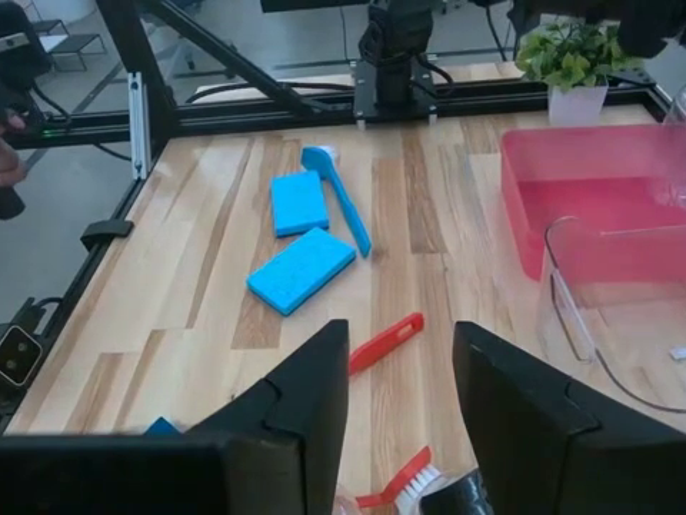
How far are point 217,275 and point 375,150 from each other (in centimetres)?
27.0

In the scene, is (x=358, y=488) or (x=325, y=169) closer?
(x=358, y=488)

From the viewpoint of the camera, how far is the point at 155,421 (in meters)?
0.382

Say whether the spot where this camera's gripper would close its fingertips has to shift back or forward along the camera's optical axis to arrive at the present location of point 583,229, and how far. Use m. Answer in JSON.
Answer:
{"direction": "forward", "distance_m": 0.246}

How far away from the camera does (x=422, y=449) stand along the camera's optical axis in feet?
1.070

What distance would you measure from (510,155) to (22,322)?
1.706 feet

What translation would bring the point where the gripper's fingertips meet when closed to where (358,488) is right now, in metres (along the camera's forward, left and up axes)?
(0.219, 0.004, -0.145)

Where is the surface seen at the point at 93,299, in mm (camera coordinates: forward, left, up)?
(487, 258, -44)

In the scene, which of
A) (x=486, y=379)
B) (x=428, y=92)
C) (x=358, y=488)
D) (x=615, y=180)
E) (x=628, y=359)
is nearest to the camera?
(x=486, y=379)

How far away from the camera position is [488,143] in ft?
1.979

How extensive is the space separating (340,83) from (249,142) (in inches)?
7.22

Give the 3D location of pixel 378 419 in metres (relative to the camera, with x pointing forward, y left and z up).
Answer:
(0.361, -0.028, -0.127)

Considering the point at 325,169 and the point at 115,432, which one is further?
the point at 325,169

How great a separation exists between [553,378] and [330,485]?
1.67 inches

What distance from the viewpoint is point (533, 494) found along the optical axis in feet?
0.220

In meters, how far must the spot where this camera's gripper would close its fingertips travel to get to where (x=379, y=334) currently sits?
0.290

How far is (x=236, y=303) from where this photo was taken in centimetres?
46.1

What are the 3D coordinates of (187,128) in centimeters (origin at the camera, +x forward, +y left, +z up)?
(69.4, 22.8, 19.1)

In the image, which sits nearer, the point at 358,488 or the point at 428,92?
the point at 358,488

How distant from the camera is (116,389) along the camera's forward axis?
40.8cm

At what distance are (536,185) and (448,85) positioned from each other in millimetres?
233

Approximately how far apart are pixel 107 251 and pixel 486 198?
0.438m

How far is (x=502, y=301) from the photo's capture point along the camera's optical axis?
42.6 cm

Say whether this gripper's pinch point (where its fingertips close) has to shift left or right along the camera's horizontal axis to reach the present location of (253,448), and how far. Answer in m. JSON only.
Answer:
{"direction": "left", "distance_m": 0.022}

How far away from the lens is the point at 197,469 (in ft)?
0.117

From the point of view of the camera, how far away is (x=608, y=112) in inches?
24.64

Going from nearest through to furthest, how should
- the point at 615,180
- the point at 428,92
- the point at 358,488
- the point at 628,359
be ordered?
the point at 358,488, the point at 628,359, the point at 615,180, the point at 428,92
